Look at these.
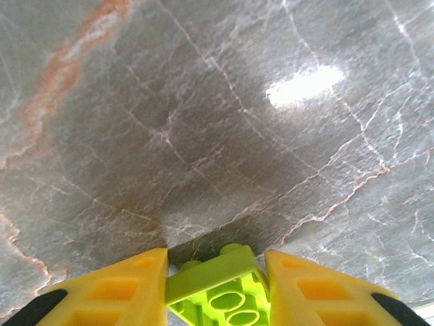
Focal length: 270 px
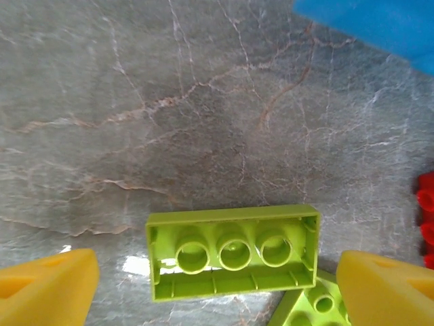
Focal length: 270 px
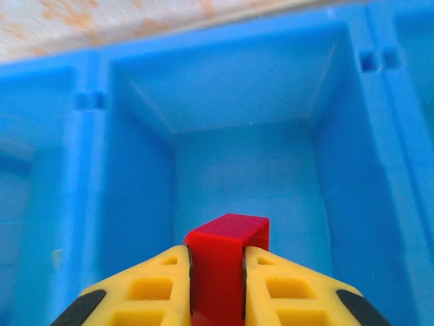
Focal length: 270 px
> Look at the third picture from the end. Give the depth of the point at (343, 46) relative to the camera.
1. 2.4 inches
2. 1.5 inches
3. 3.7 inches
1
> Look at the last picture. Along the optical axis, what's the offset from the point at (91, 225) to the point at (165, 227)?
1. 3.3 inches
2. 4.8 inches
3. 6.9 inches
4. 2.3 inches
1
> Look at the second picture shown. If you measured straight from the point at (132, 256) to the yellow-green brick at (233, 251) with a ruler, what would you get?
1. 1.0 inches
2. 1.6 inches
2
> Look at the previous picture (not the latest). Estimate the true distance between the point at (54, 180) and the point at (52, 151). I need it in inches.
0.4 inches
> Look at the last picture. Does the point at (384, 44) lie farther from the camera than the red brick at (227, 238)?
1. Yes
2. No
1
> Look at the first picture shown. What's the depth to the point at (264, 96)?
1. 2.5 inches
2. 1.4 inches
1
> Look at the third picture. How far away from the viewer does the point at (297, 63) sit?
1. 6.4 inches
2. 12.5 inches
1
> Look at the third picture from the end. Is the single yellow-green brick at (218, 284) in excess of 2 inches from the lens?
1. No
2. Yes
2
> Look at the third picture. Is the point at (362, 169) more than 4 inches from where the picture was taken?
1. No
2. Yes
2
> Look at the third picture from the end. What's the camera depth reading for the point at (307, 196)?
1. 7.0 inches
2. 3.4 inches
2
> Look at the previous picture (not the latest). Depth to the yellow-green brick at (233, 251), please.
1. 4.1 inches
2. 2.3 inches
1
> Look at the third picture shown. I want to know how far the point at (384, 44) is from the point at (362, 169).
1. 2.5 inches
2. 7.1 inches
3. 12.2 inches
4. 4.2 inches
1
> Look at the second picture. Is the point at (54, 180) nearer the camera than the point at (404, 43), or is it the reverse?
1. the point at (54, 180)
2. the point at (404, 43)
2
